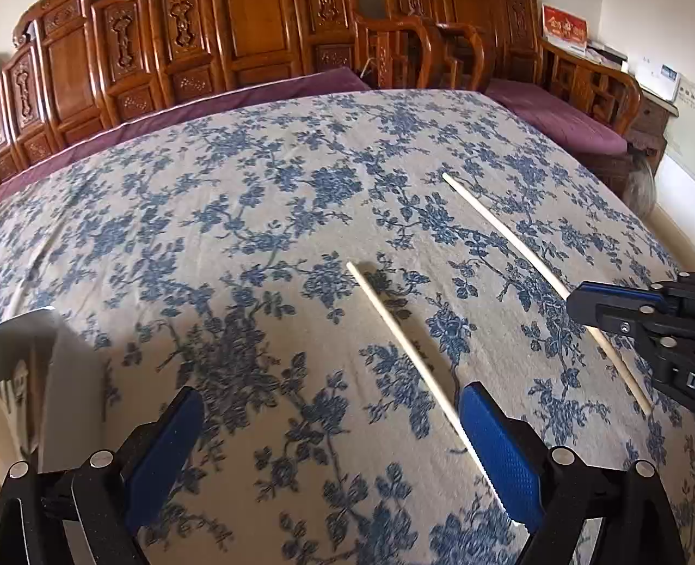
(1) Which one is farther, camera-wise: point (485,518) or point (499,482)?
A) point (499,482) B) point (485,518)
Solution: B
(2) Figure out whether point (614,336) or point (70,133) is nearer the camera.
A) point (70,133) B) point (614,336)
Solution: B
(3) i need the depth for point (279,132)
A) 39.6 centimetres B) 92.9 centimetres C) 60.6 centimetres D) 142.3 centimetres
Solution: A
(4) Which of the two, point (295,548) or point (534,411), is further from the camera?
A) point (534,411) B) point (295,548)
Solution: A
